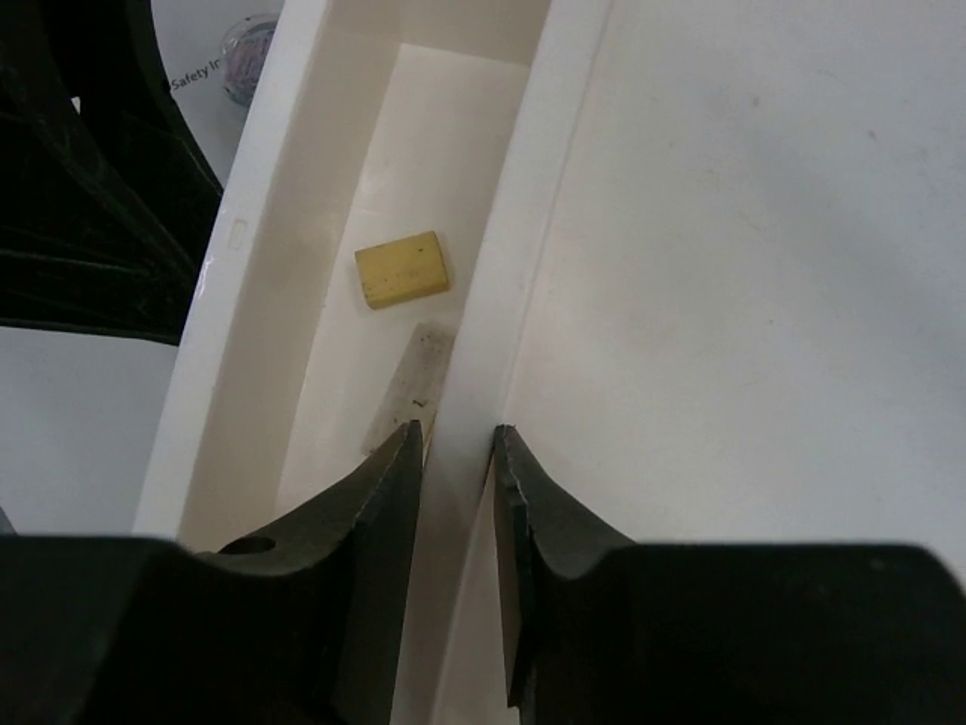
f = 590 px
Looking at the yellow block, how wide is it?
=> around 0.023 meters
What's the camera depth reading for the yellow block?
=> around 0.228 meters
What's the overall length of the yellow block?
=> around 0.033 meters
